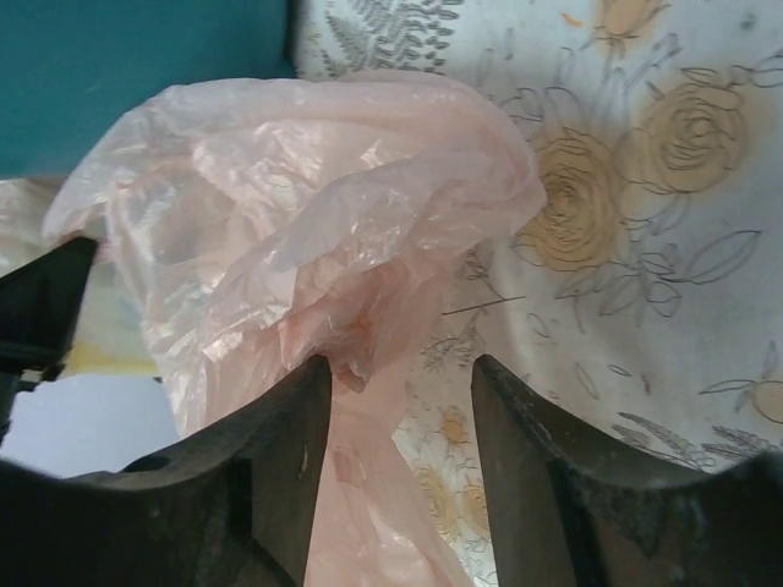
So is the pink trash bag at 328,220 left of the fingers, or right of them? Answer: Left.
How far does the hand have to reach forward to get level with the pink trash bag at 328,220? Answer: 2.9 cm.
